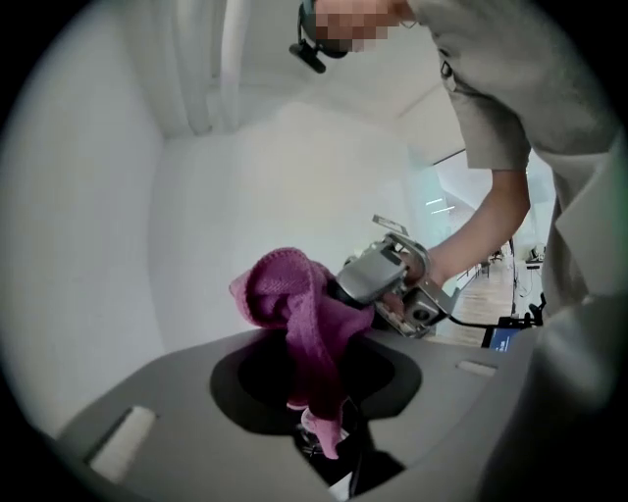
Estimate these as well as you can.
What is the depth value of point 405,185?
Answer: 53.5in
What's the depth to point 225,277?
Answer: 29.2in
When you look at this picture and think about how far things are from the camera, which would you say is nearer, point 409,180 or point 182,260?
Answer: Point 182,260
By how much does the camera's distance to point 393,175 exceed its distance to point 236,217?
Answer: 20.3in
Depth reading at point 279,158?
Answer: 34.3in
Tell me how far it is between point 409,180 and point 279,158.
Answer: 55.4in
